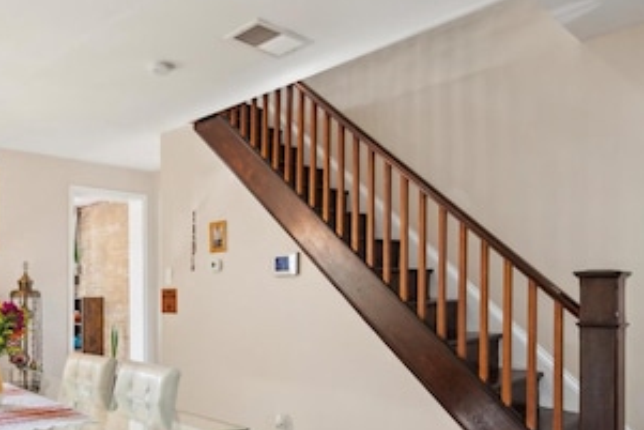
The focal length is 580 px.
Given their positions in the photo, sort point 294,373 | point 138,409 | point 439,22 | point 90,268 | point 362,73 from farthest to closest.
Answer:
point 90,268
point 362,73
point 294,373
point 439,22
point 138,409

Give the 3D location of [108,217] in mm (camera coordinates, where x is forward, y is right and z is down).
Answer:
(7578, -2984, 25)

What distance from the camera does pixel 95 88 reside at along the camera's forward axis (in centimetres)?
362

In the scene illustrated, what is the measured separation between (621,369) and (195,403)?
2875mm

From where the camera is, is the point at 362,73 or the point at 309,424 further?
the point at 362,73

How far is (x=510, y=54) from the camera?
3.89 m

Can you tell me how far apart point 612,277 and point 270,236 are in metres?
2.05

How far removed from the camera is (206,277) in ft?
14.3

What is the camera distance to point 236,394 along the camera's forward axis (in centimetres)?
406

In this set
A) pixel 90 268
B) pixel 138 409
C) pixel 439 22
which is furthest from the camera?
pixel 90 268

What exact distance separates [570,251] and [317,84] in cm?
219

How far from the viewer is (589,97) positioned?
3.63 m

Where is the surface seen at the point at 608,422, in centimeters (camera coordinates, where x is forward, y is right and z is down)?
(253, 110, 85)

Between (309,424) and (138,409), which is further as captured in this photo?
(309,424)

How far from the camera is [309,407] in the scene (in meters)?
3.67

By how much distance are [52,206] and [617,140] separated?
4327mm

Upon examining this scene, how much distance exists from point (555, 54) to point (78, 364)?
10.4ft

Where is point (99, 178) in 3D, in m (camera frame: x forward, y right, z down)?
(5.56, -2.27, -0.37)

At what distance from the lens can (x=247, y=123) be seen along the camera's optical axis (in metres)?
4.33

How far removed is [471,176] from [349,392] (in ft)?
5.11

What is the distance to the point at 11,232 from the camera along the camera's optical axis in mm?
4723

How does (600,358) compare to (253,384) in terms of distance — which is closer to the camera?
(600,358)

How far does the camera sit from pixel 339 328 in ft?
11.8
